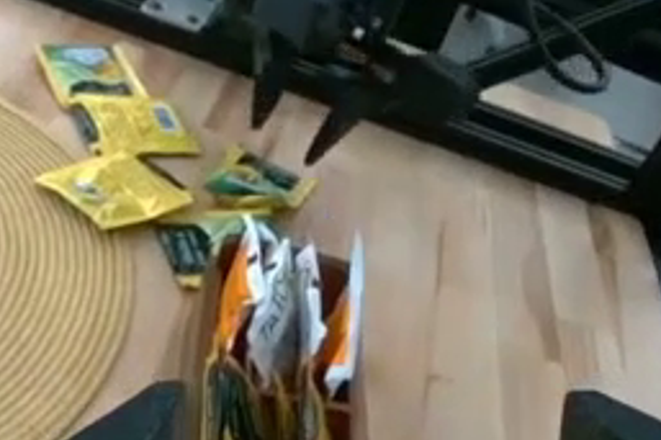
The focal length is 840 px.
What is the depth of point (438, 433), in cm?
44.0
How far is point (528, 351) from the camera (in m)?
0.52
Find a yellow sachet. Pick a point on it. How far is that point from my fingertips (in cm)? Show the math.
Where the fingertips would meet: at (388, 423), depth ≈ 11.0 cm
Yellow sachet: at (124, 124), depth ≈ 55.2 cm
Forward = object depth - fingertip depth = 55.2 - 11.0 = 44.2 cm
Right of the fingertips ≈ -13.3 cm
Down from the fingertips ≈ -12.0 cm
Total distance = √(forward² + right² + down²) = √(44.2² + (-13.3)² + (-12.0)²) = 47.7 cm
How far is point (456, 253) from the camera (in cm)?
57.5
